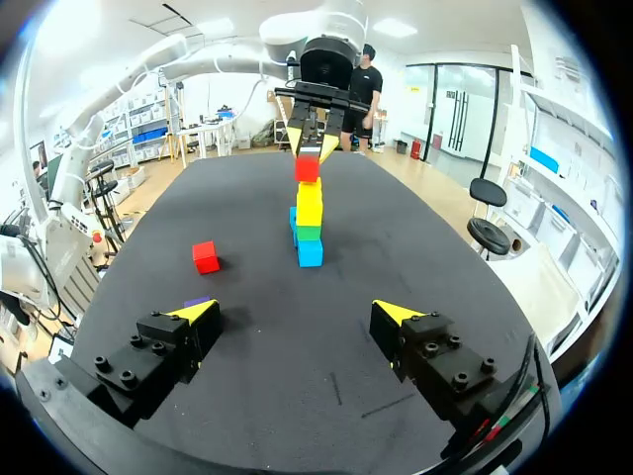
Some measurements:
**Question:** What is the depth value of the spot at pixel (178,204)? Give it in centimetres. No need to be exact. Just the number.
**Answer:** 42

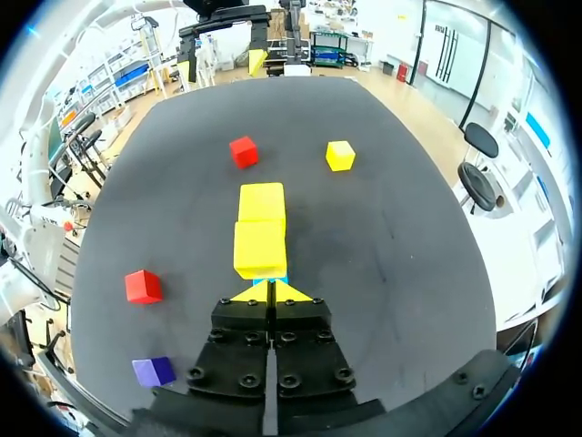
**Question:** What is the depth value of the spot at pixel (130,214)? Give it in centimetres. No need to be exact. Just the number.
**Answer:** 24

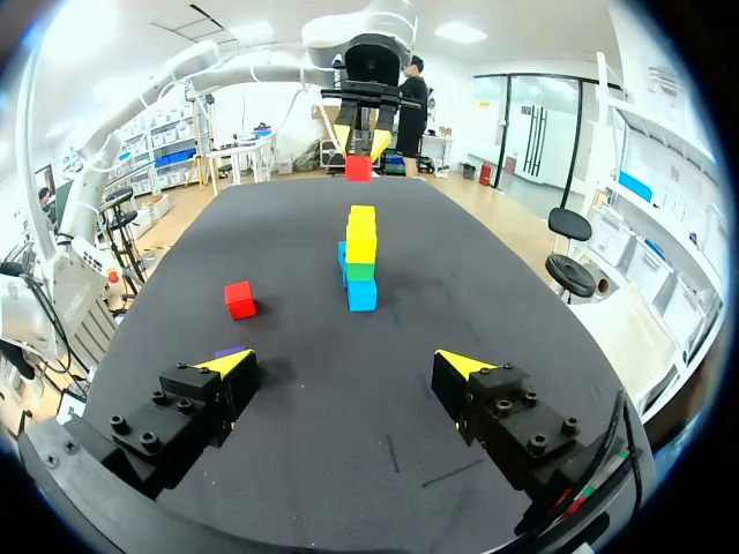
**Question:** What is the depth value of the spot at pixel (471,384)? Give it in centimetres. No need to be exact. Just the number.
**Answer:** 7

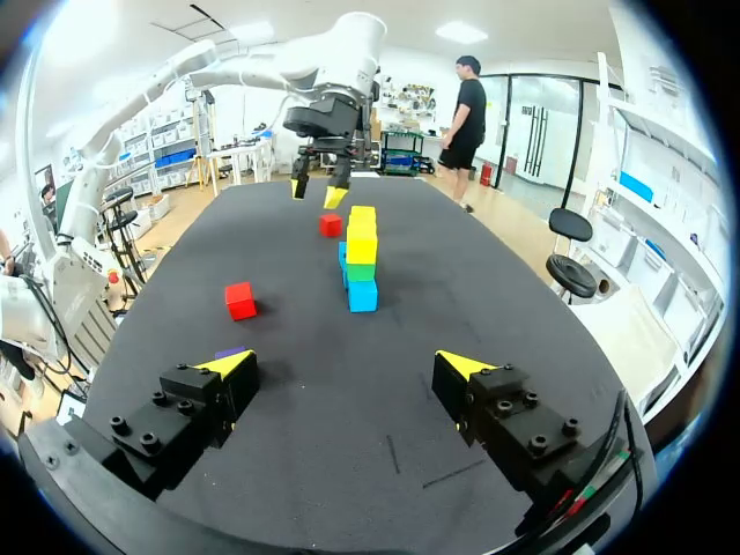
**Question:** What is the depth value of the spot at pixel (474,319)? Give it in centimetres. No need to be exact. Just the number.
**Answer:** 27

